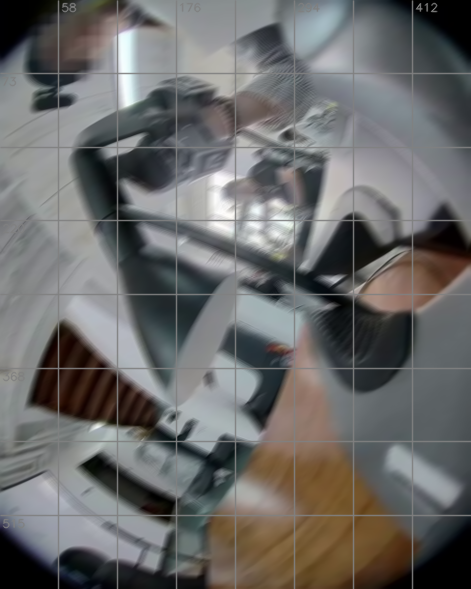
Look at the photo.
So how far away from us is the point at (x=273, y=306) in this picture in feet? 3.6
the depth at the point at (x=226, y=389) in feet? 4.1
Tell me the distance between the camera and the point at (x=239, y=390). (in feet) 4.0
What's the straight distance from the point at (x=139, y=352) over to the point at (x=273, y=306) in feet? 5.6
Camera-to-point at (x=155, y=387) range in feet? 3.1
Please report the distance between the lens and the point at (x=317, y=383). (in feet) 1.1
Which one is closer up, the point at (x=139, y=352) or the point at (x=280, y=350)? point at (x=280, y=350)
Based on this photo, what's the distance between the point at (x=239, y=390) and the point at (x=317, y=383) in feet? 3.6
